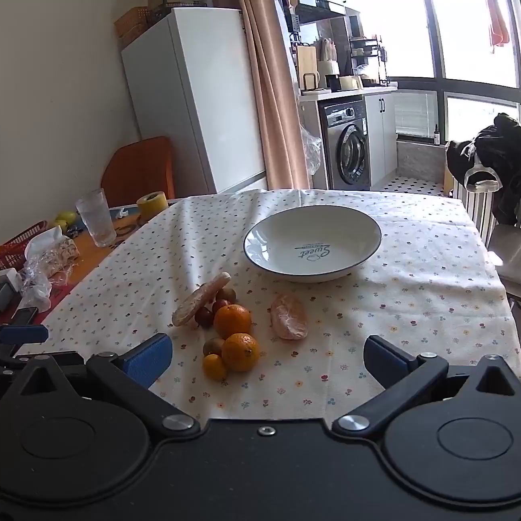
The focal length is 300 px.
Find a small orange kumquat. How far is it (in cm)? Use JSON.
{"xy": [214, 366], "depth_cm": 29.0}
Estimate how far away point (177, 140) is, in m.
1.22
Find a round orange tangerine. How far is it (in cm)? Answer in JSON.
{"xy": [240, 351], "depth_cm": 28.8}
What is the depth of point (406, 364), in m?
0.09
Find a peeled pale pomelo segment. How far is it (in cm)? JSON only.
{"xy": [201, 298], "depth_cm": 35.9}
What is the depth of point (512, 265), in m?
0.76
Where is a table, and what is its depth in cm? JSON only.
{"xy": [438, 256], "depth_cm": 39.6}
